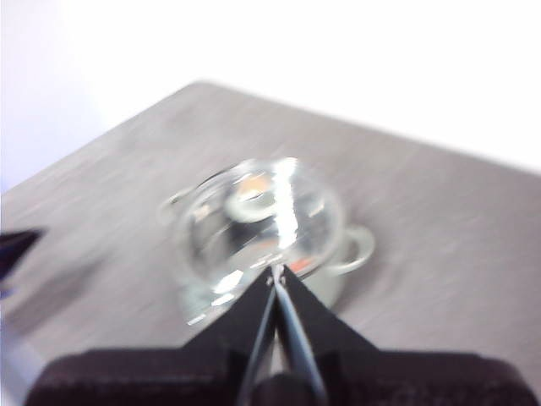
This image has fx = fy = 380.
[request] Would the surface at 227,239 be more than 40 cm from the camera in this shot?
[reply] Yes.
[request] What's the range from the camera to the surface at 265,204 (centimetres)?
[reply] Maybe 48.3 cm.
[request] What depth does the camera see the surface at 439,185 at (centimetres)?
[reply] Its depth is about 73.2 cm.
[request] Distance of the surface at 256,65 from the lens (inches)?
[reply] Somewhere near 39.6 in.
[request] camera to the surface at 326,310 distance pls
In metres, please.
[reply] The depth is 0.097 m.
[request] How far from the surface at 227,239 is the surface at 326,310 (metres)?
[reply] ~0.527 m
